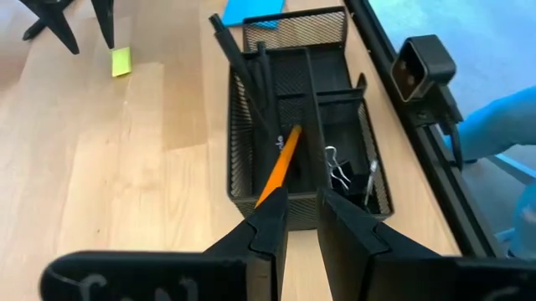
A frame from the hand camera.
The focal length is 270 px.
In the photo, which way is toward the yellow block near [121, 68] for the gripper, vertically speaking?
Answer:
up
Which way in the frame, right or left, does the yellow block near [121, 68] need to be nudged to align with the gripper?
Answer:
right
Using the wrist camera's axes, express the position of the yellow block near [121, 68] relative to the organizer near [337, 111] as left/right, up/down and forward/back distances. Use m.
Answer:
0.246 metres left, 0.063 metres up, 0.066 metres forward
